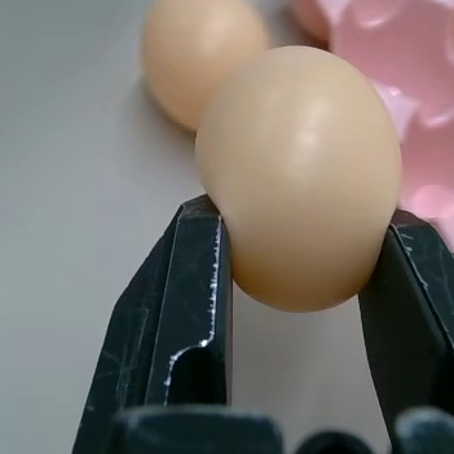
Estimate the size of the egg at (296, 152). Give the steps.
Actual size ≈ 4.4 cm
Edge pixels: (264, 54), (346, 299)
Apparent size = √((346 − 264)² + (299 − 54)²) = 258 px
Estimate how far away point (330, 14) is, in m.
0.16
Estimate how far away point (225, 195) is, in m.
0.08
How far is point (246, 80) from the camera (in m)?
0.09
